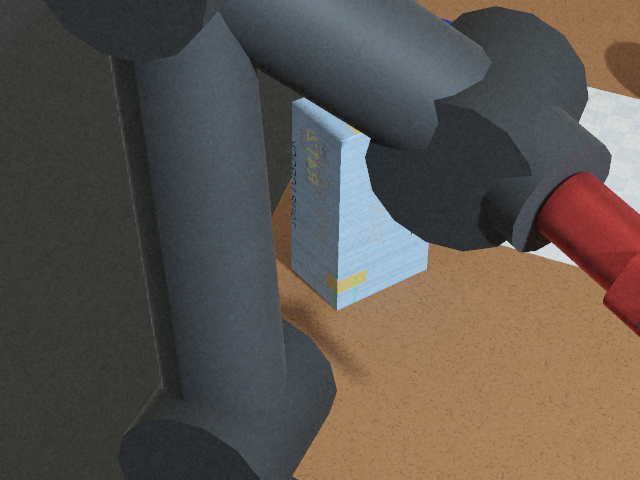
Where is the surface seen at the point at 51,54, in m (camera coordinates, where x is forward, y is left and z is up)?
(3.020, 0.479, 0.331)

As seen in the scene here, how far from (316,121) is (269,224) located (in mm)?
319

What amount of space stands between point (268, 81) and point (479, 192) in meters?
2.030

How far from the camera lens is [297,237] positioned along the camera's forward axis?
137.7 cm

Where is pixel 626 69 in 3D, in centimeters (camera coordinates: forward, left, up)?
(165.3, -29.9, 16.7)

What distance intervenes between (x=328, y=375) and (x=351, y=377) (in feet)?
0.729

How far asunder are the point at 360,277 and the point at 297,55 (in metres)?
0.490

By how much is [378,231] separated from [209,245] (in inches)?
16.39

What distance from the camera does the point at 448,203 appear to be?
3.177 ft

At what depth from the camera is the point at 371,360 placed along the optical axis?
1.321 meters

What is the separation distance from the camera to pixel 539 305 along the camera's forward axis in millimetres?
1375

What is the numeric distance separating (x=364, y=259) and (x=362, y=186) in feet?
0.246

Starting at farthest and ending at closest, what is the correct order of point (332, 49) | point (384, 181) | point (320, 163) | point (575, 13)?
point (575, 13) > point (320, 163) > point (384, 181) > point (332, 49)

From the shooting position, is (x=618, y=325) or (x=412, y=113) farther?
(x=618, y=325)

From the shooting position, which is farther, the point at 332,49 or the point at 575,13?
the point at 575,13

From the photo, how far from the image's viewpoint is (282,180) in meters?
2.736

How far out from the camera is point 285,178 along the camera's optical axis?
8.989ft

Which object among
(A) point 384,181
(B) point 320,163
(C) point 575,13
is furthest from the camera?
(C) point 575,13

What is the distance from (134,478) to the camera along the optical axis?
41.52 inches

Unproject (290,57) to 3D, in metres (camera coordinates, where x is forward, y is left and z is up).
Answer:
(0.891, 0.016, 0.096)

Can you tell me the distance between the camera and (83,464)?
2238mm

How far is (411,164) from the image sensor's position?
0.962 meters
